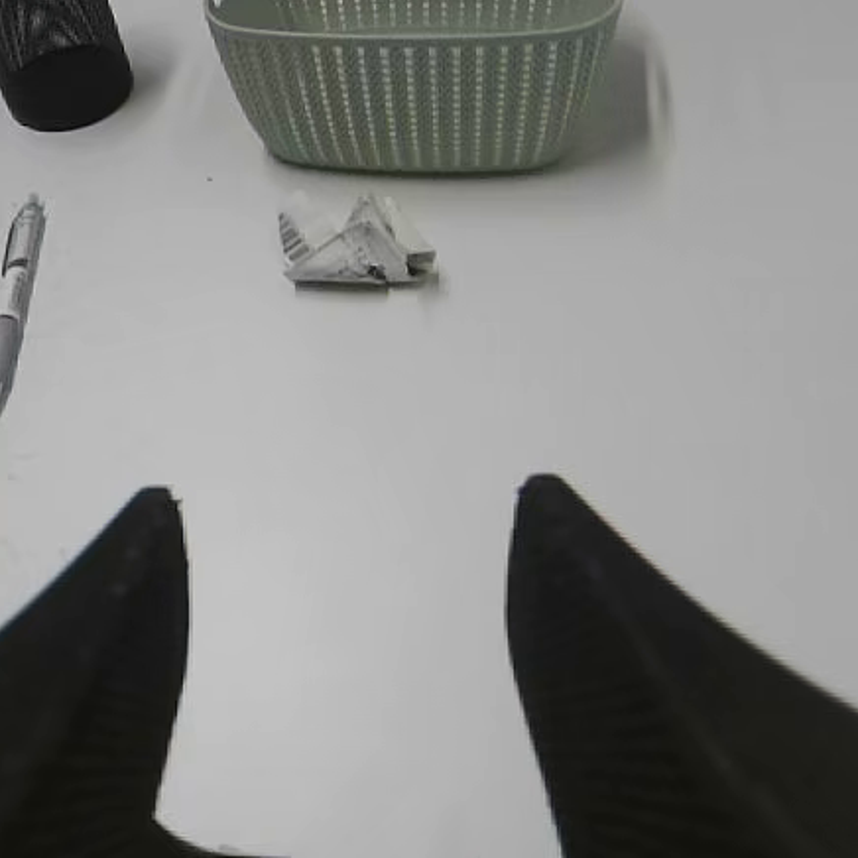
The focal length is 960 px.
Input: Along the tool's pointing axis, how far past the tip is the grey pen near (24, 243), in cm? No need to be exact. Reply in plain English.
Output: Looking down the gripper's axis, the fingertips are behind the grey pen near (24, 243) by 39 cm.
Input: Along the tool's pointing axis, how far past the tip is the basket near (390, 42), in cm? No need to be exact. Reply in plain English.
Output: Looking down the gripper's axis, the fingertips are behind the basket near (390, 42) by 36 cm.
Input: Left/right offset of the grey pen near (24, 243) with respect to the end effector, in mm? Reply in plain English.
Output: Seen from the wrist camera, the grey pen near (24, 243) is offset from the fingertips by 162 mm to the left.
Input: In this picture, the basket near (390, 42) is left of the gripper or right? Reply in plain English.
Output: With respect to the fingers, the basket near (390, 42) is located on the right.
